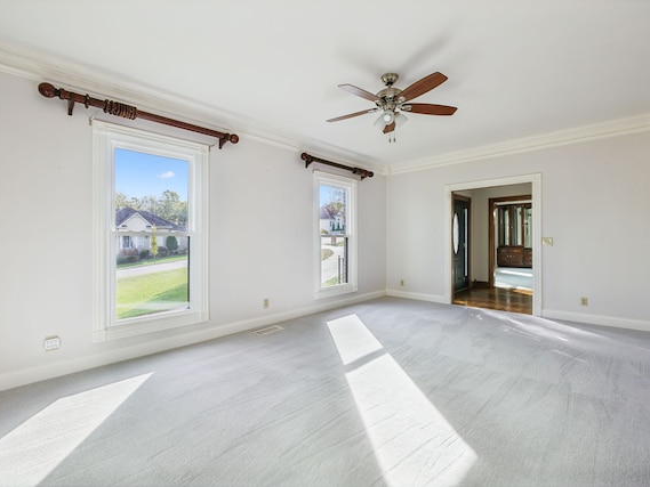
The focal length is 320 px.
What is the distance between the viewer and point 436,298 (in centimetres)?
563

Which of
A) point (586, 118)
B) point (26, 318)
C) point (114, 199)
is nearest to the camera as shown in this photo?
point (26, 318)

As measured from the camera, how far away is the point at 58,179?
8.61 feet

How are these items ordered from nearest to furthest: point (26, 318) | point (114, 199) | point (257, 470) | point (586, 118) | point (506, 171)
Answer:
point (257, 470) → point (26, 318) → point (114, 199) → point (586, 118) → point (506, 171)

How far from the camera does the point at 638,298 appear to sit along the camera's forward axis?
3922 millimetres

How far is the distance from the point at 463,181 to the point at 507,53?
9.91 feet

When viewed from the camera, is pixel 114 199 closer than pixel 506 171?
Yes

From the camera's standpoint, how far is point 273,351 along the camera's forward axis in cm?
320

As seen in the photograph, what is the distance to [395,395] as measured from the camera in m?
2.34

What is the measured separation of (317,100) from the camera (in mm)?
3292

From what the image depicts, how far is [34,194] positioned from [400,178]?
5.27 meters

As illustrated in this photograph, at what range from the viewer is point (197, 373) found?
269 cm

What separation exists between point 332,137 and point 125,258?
2.97 metres

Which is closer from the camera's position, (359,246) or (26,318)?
(26,318)

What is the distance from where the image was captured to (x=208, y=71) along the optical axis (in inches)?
107

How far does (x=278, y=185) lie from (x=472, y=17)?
284 centimetres

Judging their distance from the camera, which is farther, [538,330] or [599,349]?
[538,330]

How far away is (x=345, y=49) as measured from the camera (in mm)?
2414

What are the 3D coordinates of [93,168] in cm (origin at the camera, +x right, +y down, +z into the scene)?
(-207, -67, 278)

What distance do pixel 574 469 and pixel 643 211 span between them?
3806 mm

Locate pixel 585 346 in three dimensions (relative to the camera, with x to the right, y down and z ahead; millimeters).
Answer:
(2729, 1077, 3342)

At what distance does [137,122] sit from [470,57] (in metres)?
3.05

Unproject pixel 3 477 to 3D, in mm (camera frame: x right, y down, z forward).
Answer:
(-1575, 1148, 1524)
